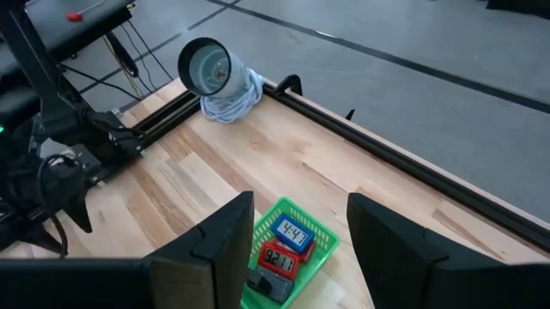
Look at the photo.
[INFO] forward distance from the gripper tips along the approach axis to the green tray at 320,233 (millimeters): 251
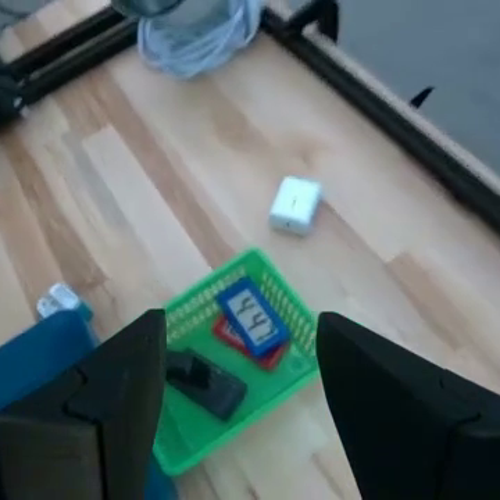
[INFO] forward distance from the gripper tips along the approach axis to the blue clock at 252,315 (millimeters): 240
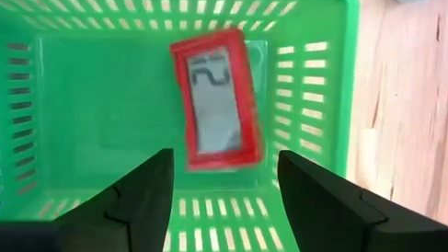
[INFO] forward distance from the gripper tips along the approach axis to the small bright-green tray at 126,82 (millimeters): 60
